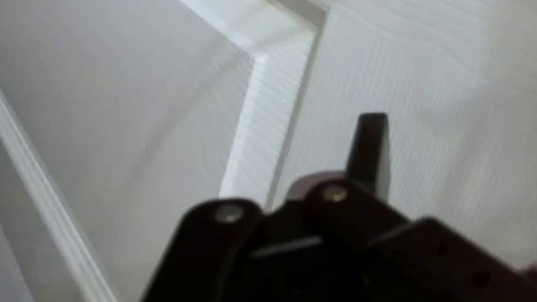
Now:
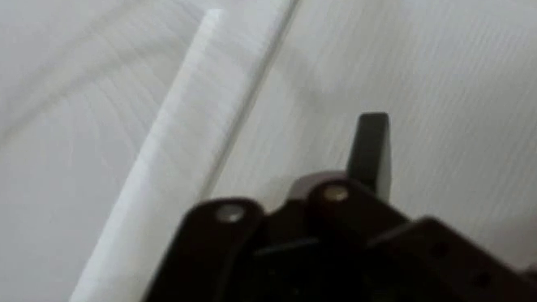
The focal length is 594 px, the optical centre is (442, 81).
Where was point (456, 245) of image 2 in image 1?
on the gripper
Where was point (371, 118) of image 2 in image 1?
on the gripper
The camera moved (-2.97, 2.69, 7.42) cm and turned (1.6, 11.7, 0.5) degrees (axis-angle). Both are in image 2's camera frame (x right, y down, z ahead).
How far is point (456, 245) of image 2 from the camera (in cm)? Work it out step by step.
Same point in image 1: it moves with the camera, so can't triangulate
Depth: about 9.2 cm
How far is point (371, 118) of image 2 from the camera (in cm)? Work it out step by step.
Same point in image 1: it moves with the camera, so can't triangulate
Depth: about 14.8 cm
